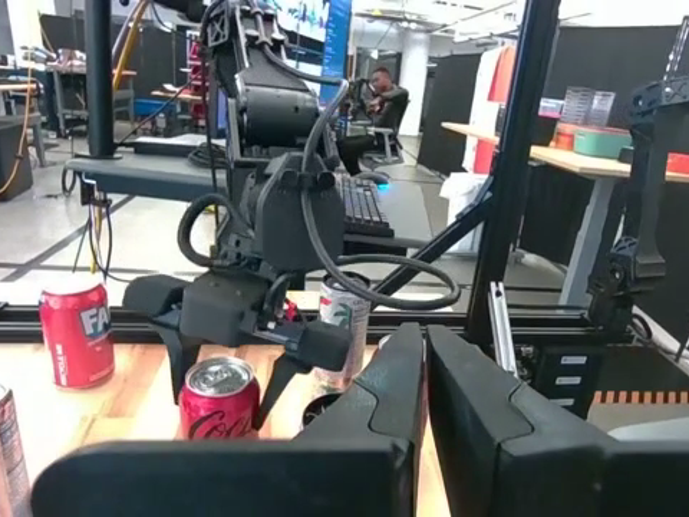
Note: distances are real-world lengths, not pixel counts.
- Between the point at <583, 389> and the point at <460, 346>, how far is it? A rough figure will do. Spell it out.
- eighty centimetres
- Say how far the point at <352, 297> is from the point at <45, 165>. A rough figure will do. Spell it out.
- five hundred thirty centimetres
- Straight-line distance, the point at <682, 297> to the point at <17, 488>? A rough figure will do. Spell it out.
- two hundred eighty-two centimetres
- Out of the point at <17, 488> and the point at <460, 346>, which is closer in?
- the point at <460, 346>
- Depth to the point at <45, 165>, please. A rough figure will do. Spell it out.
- four hundred eighty centimetres
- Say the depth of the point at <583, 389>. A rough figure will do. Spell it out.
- seventy-six centimetres
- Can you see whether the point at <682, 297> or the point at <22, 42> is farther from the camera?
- the point at <22, 42>
